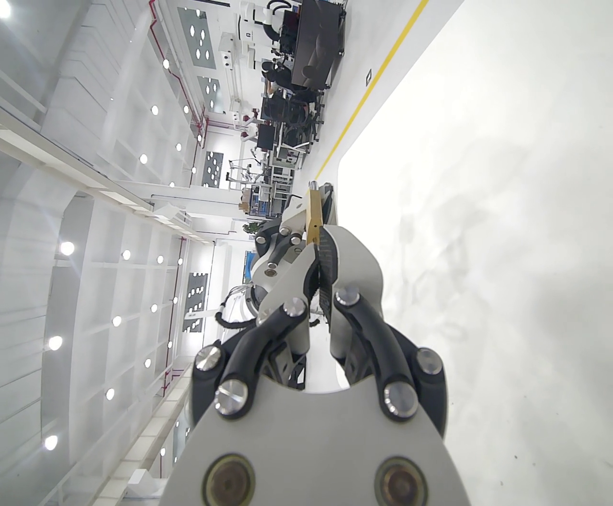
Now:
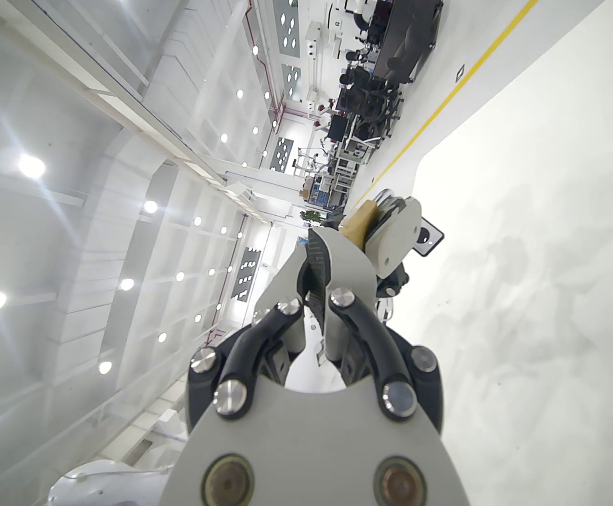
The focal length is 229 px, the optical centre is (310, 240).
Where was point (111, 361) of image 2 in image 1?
[57, 434]
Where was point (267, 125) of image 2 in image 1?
[191, 140]
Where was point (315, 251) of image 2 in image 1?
moved
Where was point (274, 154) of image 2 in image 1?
[204, 169]
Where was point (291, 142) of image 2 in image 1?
[221, 155]
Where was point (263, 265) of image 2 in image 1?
[213, 288]
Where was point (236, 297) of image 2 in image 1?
[189, 329]
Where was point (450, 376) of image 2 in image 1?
hidden
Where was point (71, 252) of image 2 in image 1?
out of view
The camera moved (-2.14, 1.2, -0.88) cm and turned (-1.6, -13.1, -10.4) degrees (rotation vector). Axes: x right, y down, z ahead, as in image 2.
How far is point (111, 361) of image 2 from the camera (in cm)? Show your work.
In image 1: (57, 434)
Lens distortion: too large to triangulate
Depth by eye ~ 422.3 cm
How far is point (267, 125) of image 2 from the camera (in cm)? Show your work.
In image 1: (191, 140)
Lens distortion: small
Without the rotation = (191, 140) rotated by (1.6, 13.1, 10.4) degrees = (269, 126)
Parallax in x = 269 - 267 = 2 px, too small to triangulate
Depth by eye ~ 755.6 cm
